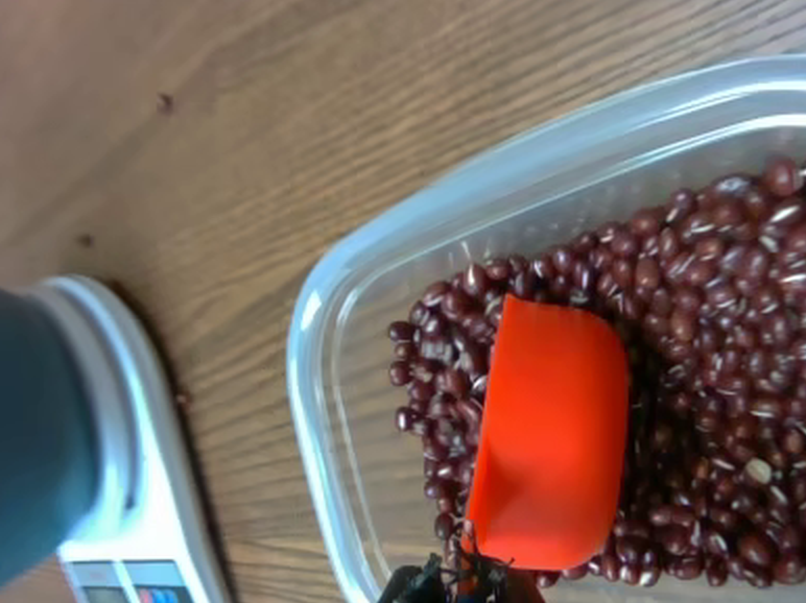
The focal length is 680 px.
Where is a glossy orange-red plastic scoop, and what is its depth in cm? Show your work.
Pixel: (543, 497)
Endpoints: (482, 427), (622, 449)
Apparent span = √((622 − 482)² + (449 − 427)²) = 142 px
Actual span ≈ 3.2 cm
Depth = focal length × actual span ÷ apparent span = 680 × 3.2 ÷ 142 = 15.3 cm
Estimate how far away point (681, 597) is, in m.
0.201
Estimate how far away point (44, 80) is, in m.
0.383
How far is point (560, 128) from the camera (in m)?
0.122
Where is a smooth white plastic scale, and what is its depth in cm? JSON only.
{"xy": [140, 562], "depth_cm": 36.3}
